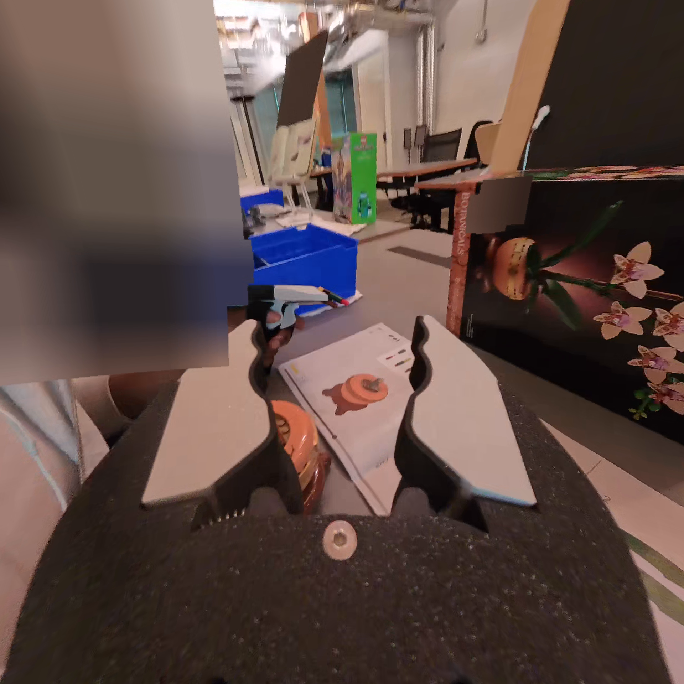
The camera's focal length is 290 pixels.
[request] Tell me the distance from the viewpoint to the spot at pixel column 368, row 361. Reply in plain English.
[reply] From where the picture was taken, the spot at pixel column 368, row 361 is about 375 mm away.
[request] Would you say the spot at pixel column 454, row 86 or the spot at pixel column 274, row 301 is farther from the camera? Reply in plain English.
[reply] Between the spot at pixel column 454, row 86 and the spot at pixel column 274, row 301, the one lying at greater depth is the spot at pixel column 454, row 86.
[request] Judge whether the spot at pixel column 198, row 417 lies more than 100 mm away from the camera.
[reply] no
[request] Along the viewing direction, how far away is the spot at pixel column 382, row 346? Reply in plain English.
[reply] The picture puts the spot at pixel column 382, row 346 at a depth of 401 mm.
[request] How far apart are the spot at pixel column 368, row 361 and the spot at pixel column 274, row 301 in real space, point to point? Reply in plain English.
[reply] The distance of the spot at pixel column 368, row 361 from the spot at pixel column 274, row 301 is about 143 mm.
[request] depth from camera for the spot at pixel column 258, row 423
Reply in plain English.
[reply] From the lens, the spot at pixel column 258, row 423 is about 75 mm away.
[request] What's the distance to the spot at pixel column 169, row 387 from the camera position? Reply in plain English.
[reply] The spot at pixel column 169, row 387 lies at roughly 86 mm from the camera.
[request] How far is the spot at pixel column 169, row 387 located from the spot at pixel column 198, row 417? Reply in plain English.
[reply] Going straight from the spot at pixel column 169, row 387 to the spot at pixel column 198, row 417 covers 18 mm.
